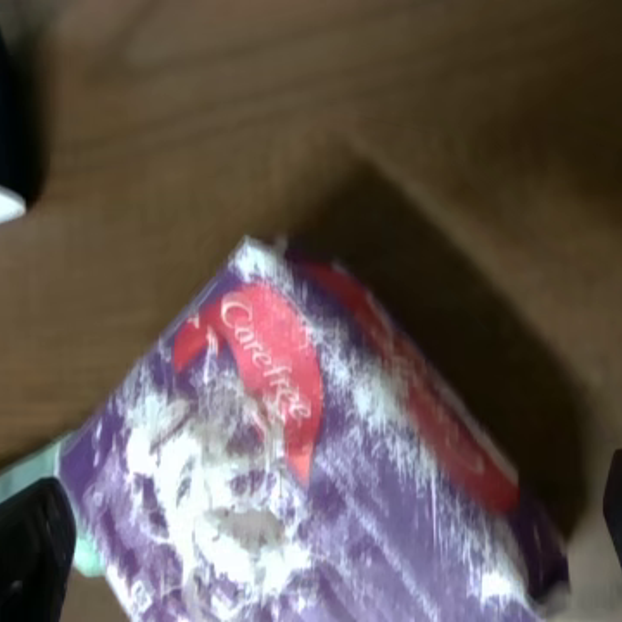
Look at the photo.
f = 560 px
**How much further along its pointing direction must the tool tip go to reach the level of the purple packet, in centimetres? Write numbers in words.**
four centimetres

